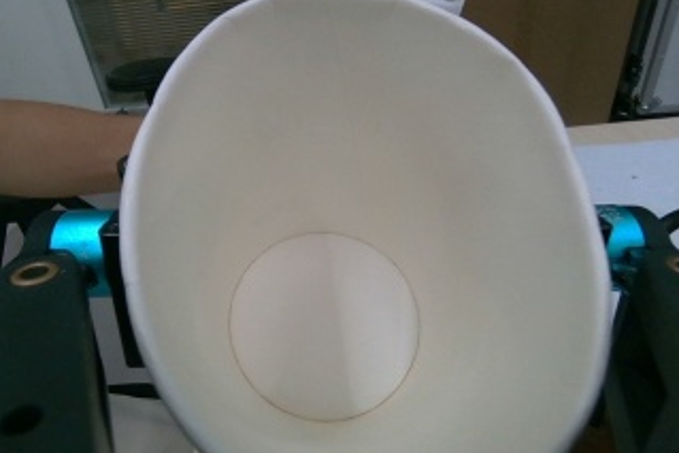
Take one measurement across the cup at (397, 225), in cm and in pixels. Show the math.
Real span ≈ 7.7 cm
Opposite edges: (122, 225), (594, 225)
Apparent span = 594 - 122 = 472 px
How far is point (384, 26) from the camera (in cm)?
9.1
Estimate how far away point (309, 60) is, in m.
0.096
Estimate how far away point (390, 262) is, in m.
0.142
